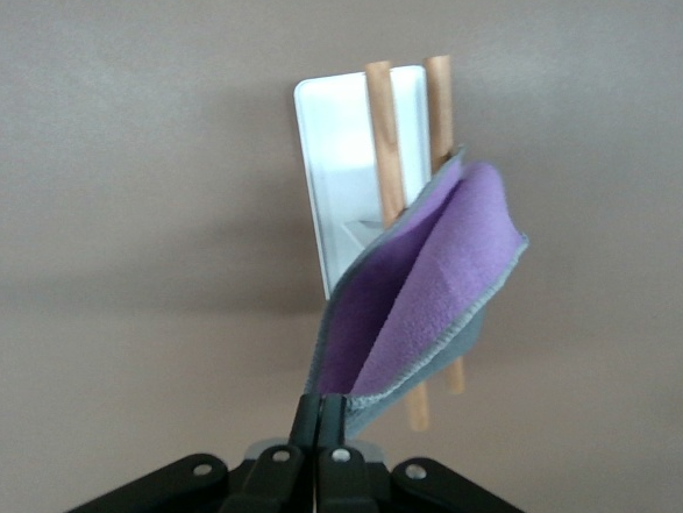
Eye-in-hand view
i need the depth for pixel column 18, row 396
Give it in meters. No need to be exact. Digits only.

0.39

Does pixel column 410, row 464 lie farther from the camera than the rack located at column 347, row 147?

no

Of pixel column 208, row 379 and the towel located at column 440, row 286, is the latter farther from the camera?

no

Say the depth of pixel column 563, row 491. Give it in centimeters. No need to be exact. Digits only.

56

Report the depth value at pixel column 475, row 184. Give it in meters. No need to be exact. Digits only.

0.23

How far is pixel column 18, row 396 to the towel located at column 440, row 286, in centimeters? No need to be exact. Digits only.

40

